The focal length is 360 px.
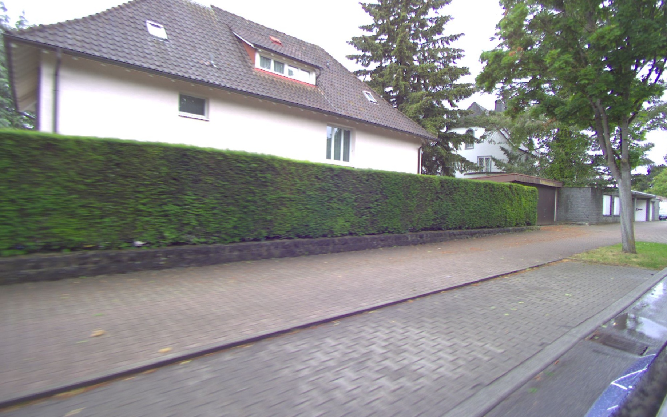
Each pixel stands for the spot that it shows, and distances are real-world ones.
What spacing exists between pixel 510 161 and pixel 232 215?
81.8ft

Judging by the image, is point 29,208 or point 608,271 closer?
point 29,208

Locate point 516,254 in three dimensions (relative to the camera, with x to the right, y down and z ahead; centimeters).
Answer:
(480, 115, 948)

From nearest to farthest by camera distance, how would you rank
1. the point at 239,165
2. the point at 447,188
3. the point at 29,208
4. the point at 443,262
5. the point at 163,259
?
1. the point at 29,208
2. the point at 163,259
3. the point at 239,165
4. the point at 443,262
5. the point at 447,188

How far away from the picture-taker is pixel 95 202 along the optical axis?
5.79 meters

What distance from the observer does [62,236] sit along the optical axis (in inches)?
218

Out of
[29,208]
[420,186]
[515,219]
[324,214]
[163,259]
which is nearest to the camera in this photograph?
[29,208]

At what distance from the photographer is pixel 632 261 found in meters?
9.22

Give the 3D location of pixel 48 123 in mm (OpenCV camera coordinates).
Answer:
(-7775, -2241, 9824)

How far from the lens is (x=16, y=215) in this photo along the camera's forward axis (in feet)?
17.1

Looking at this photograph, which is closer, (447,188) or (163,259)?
(163,259)

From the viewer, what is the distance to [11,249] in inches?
207

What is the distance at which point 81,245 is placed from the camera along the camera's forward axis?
18.9ft

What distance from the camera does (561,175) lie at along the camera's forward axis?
24958mm

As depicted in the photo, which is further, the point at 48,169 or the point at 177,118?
the point at 177,118

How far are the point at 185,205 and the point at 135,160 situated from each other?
3.69ft

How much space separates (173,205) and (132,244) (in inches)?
36.3

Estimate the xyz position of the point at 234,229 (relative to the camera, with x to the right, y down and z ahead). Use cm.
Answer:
(-201, 41, 734)

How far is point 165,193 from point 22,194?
196cm

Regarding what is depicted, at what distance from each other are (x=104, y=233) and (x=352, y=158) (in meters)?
12.7

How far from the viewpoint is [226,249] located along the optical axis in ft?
23.3

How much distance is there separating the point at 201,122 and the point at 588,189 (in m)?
23.8

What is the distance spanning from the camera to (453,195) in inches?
496
